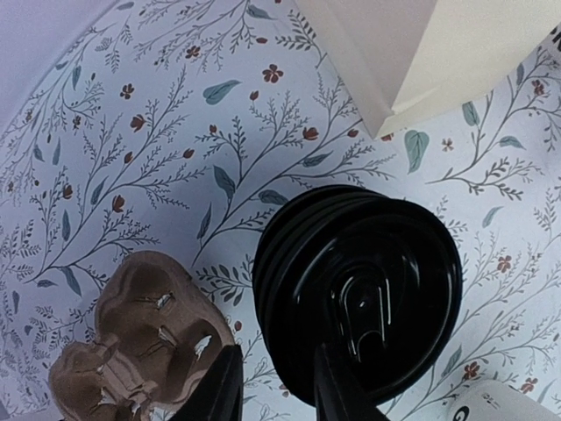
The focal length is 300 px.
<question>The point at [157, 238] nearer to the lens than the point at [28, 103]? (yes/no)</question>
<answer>Yes</answer>
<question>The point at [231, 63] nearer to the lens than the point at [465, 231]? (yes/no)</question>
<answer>No</answer>
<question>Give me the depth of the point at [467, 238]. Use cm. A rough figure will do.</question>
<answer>Approx. 19 centimetres</answer>
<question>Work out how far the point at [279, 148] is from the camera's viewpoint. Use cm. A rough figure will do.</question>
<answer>Approx. 22 centimetres</answer>
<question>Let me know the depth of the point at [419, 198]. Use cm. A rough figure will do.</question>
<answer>Approx. 20 centimetres</answer>
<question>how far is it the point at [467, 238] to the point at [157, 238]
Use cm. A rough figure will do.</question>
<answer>Approx. 24 centimetres</answer>
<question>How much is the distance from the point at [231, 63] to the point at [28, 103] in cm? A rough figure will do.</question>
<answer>Approx. 29 centimetres</answer>
